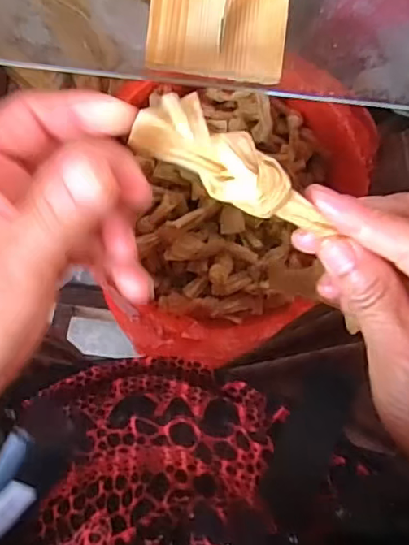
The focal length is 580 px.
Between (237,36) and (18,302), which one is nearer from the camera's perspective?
(18,302)

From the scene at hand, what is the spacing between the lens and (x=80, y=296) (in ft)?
2.427

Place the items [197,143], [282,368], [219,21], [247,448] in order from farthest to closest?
[282,368] → [247,448] → [219,21] → [197,143]

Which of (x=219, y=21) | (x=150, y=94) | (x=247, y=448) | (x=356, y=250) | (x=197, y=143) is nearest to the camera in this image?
(x=197, y=143)

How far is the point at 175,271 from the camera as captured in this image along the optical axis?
0.561m

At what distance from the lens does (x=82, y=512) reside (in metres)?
0.292

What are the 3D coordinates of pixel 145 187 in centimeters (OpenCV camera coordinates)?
(-2.5, -3.6, 23.8)

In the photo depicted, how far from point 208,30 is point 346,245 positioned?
0.483ft

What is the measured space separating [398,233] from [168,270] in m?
0.364

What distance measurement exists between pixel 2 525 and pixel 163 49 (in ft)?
0.770

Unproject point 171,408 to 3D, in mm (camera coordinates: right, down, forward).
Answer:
(-21, 84, 370)

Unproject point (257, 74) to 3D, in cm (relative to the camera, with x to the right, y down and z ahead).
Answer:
(2.9, -10.7, 30.4)

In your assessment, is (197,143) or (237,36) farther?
(237,36)

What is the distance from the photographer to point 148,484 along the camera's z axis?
297mm

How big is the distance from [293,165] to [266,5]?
25.4 centimetres

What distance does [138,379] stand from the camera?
15.67 inches

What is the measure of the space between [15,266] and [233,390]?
0.733ft

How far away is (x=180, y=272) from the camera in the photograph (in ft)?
1.836

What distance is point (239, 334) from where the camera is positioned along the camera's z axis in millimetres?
537

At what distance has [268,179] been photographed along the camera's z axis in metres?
0.204

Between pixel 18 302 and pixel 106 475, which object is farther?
pixel 106 475

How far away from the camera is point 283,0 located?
301mm

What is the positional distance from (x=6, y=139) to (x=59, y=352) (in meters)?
0.214
